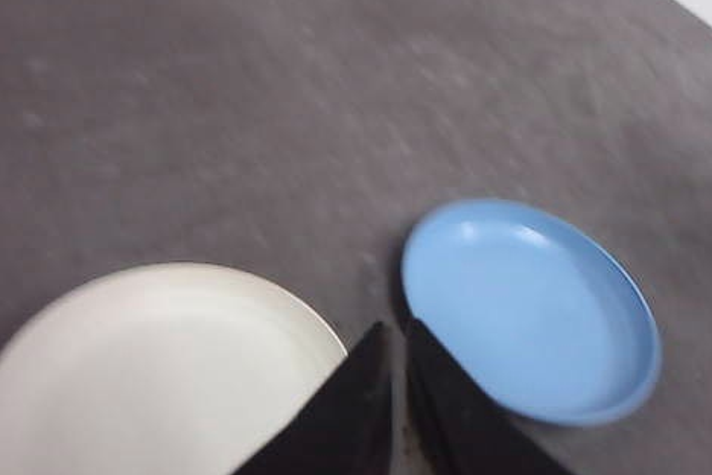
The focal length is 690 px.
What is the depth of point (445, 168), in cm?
64.3
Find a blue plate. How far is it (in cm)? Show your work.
Pixel: (533, 306)
Opposite edges: (436, 212), (633, 410)
Span in the image = sqrt((633 - 436)^2 + (410 - 212)^2) = 279 px
Real span ≈ 20.1 cm
Depth = focal length * real span / span in the image = 690 * 20.1 / 279 = 49.7 cm
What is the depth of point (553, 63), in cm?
86.2
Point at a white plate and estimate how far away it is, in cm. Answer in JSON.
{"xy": [145, 396], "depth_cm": 40.4}
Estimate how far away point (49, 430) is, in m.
0.38
